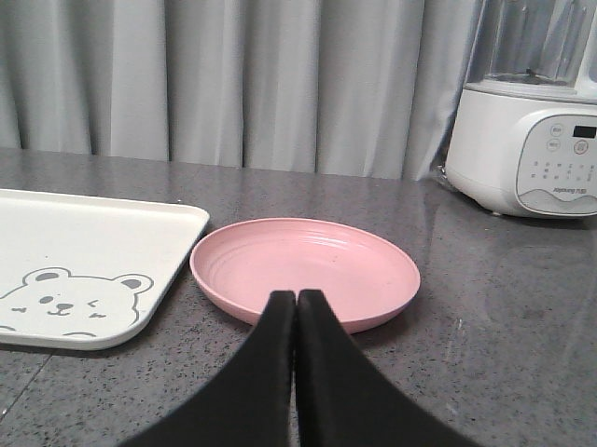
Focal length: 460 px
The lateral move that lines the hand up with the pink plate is 6.7 cm right.
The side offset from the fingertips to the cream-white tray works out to 18.2 cm left.
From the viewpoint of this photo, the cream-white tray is 41.4 cm away.
